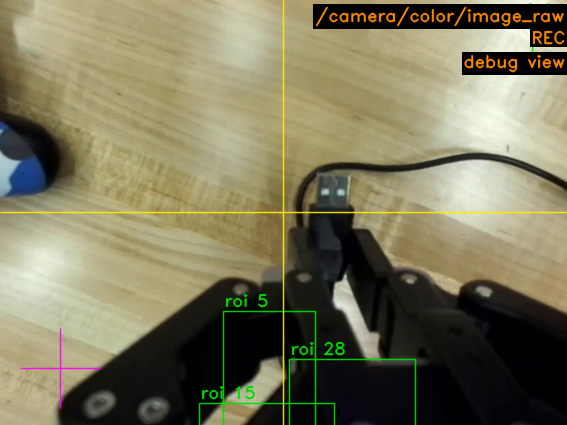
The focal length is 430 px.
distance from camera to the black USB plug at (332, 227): 16.8 cm
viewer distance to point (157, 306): 21.9 cm
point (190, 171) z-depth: 20.1 cm
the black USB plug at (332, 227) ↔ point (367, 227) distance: 4.8 cm
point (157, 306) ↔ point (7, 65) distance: 13.3 cm
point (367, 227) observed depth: 21.0 cm
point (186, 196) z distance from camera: 20.4 cm
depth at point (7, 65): 18.7 cm
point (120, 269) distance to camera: 21.3 cm
